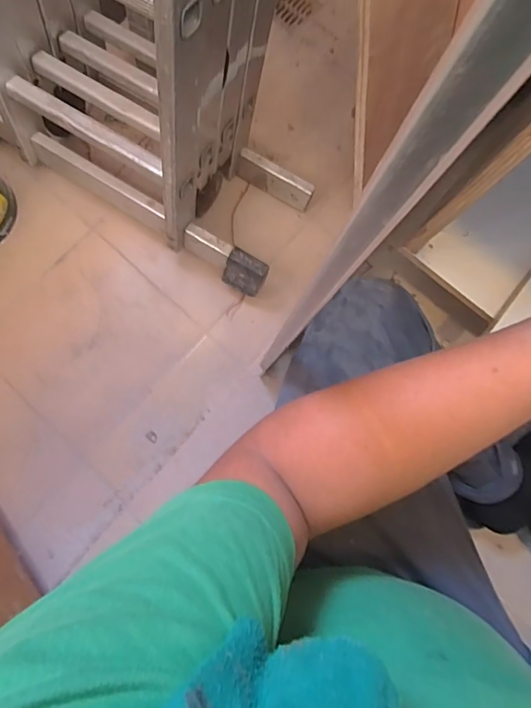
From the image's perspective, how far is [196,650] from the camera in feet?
0.717

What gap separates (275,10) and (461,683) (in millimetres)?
703

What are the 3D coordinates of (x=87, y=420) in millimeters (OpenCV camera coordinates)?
(-313, 107, 816)

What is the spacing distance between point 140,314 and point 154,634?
68.6 cm

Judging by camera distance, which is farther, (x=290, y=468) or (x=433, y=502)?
(x=433, y=502)

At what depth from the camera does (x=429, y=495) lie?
1.563 feet

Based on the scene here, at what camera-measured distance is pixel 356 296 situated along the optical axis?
0.516m

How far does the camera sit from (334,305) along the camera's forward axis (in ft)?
1.709

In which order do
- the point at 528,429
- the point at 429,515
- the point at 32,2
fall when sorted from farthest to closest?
the point at 528,429 → the point at 32,2 → the point at 429,515

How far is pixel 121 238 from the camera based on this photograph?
84.0 cm

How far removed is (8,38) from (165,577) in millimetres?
750

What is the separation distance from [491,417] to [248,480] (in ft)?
0.535

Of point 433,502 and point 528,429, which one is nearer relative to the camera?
point 433,502

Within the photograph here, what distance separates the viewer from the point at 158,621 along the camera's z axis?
0.712ft

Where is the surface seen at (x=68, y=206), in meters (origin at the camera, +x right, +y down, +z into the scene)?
(-0.382, -0.289, 0.840)

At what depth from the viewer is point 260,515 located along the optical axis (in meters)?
0.298

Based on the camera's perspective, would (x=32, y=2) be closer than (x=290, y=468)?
No

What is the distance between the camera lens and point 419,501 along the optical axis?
476 millimetres

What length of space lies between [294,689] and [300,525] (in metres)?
0.142

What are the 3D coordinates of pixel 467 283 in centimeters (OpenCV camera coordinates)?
(29.8, -11.1, 69.2)

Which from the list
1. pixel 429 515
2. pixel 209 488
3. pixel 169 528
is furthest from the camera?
pixel 429 515

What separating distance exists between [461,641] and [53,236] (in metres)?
0.837

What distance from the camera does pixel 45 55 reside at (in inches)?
26.06
